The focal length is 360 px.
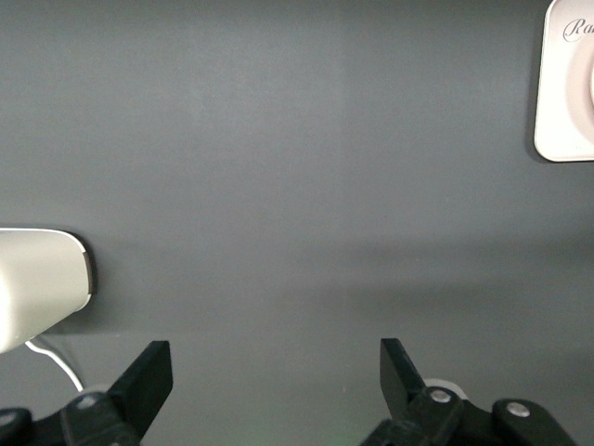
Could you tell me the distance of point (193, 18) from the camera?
0.49 metres

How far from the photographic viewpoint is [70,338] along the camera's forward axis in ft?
2.00

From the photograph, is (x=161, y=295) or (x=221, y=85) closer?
(x=221, y=85)

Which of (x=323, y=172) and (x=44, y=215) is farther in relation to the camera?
(x=44, y=215)

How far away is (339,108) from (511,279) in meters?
0.37

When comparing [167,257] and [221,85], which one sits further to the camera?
[167,257]

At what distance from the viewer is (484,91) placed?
1.622ft

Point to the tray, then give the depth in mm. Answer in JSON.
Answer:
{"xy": [563, 84], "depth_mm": 481}

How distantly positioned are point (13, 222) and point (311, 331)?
1.668 feet

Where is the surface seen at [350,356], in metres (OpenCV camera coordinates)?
(0.083, 0.211, 0.587)

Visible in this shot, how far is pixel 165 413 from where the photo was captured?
2.068 ft

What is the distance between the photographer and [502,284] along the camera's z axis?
54.9cm

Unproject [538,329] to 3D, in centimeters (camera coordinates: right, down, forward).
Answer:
(37.5, 16.1, 56.0)

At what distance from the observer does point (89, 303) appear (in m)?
0.59

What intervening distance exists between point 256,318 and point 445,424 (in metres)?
0.51

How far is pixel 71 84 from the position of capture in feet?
1.71

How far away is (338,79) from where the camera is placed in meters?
0.50

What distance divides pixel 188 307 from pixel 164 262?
83 millimetres
